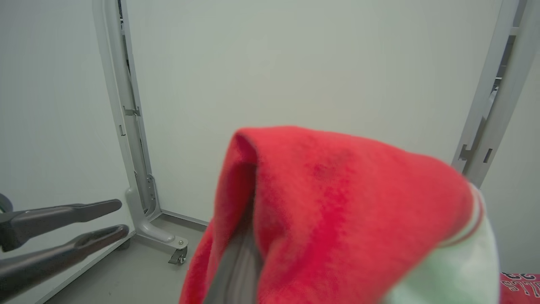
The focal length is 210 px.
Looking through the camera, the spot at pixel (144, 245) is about 81.7 centimetres away.
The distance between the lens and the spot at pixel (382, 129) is 51.6 centimetres.
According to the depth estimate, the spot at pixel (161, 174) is 82.5 centimetres from the camera.
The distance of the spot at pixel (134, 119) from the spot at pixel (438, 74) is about 91.0 centimetres.
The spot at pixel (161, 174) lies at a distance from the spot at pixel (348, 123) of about 72.2 centimetres.
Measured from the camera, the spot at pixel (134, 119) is 73.0 centimetres away.
